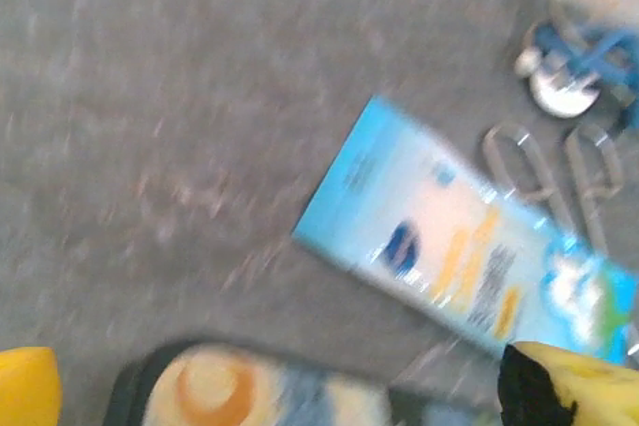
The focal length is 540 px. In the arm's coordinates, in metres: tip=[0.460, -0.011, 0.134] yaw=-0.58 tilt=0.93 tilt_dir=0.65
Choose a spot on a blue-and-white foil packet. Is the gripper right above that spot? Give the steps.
Blue-and-white foil packet: at (402, 213)
Spot straight below the gripper: (146, 390)
Error right in the picture ≈ 0.110 m
Error up in the picture ≈ 0.078 m
Picture right, in the arm's axes = (cos(yaw), sin(yaw)) = (cos(-0.58), sin(-0.58)) = (0.836, -0.548)
Picture up, in the arm's axes = (-sin(yaw), cos(yaw)) = (0.548, 0.836)
Move = error right * picture right + error up * picture up = 0.110 * (0.836, -0.548) + 0.078 * (0.548, 0.836) = (0.135, 0.005) m
Goal = tip + move = (0.460, -0.011) + (0.135, 0.005) = (0.595, -0.006) m
Length of the move = sqrt(0.135^2 + 0.005^2) = 0.135 m
Lined up (within 0.02 m)? 0.135 >= 0.02, so no
